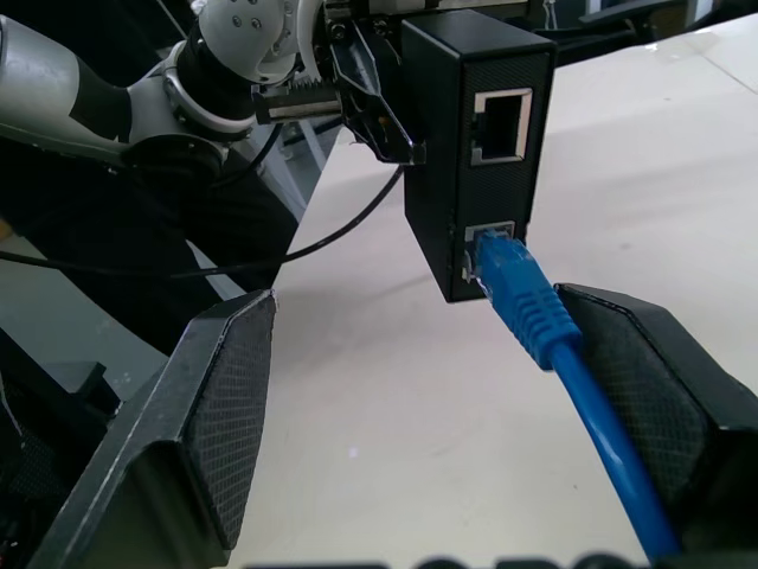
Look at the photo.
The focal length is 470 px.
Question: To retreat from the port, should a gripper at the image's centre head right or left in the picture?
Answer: Left.

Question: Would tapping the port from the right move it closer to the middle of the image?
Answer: Yes.

